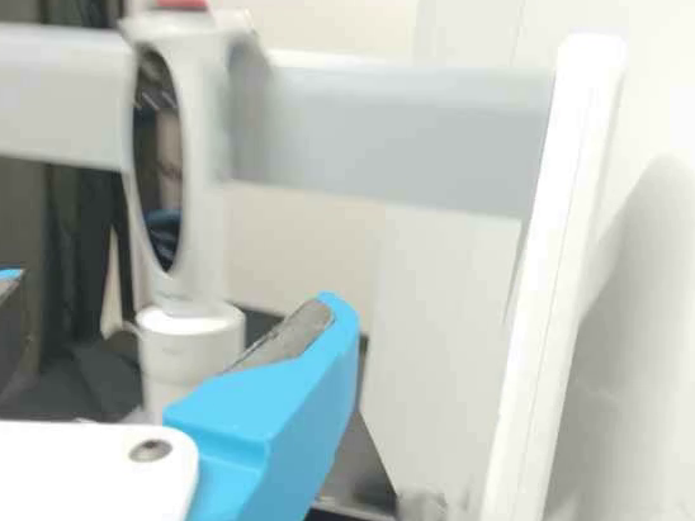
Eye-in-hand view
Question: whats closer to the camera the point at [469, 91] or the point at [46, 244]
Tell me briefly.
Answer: Should be the point at [469, 91].

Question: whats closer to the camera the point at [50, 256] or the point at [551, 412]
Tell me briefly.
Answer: Should be the point at [551, 412].

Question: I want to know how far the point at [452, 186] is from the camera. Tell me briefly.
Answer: 195 millimetres.

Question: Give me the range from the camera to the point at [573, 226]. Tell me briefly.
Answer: The point at [573, 226] sits about 183 millimetres away.

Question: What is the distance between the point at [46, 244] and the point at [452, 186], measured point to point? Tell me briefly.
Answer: Best guess: 1135 millimetres.

